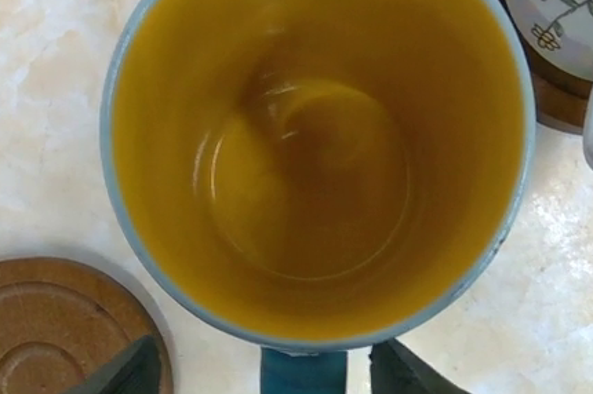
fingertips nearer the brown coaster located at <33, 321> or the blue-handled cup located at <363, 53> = The blue-handled cup.
